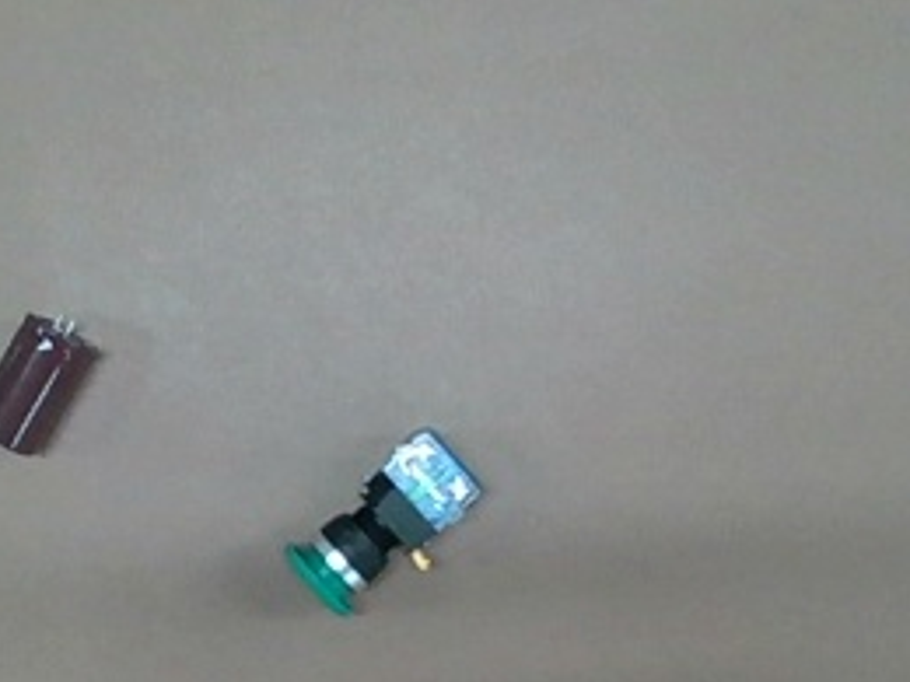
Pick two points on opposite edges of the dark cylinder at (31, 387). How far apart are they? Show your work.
Physical size ≈ 5.6 cm
Opposite edges: (0, 445), (67, 323)
Size in the image = √((67 - 0)² + (445 - 323)²) = 139 px
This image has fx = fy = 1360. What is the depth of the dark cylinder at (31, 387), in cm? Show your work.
Depth = focal length · physical size / size in the image = 1360 · 5.6 / 139 = 54.8 cm
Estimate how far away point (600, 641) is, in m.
0.56
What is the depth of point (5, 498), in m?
0.56
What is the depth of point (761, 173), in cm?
54.2
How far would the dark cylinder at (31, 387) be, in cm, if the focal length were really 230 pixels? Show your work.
Depth = focal length · physical size / size in the image = 230 · 5.6 / 139 = 9.3 cm
